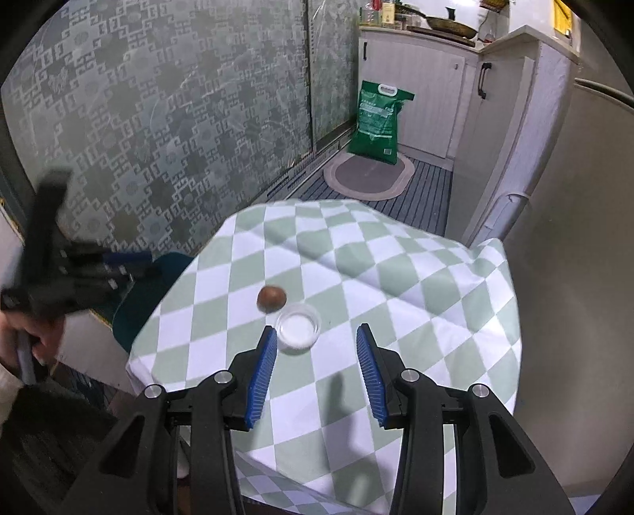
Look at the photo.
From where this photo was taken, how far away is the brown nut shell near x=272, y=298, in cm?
17.2 centimeters.
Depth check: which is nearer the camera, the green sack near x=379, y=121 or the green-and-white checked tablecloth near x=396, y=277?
The green-and-white checked tablecloth.
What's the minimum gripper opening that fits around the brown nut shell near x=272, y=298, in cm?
2.1 centimeters.
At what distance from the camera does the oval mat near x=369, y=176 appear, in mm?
1075 millimeters.
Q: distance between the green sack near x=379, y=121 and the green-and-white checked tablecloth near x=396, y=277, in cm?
116.9 centimeters.
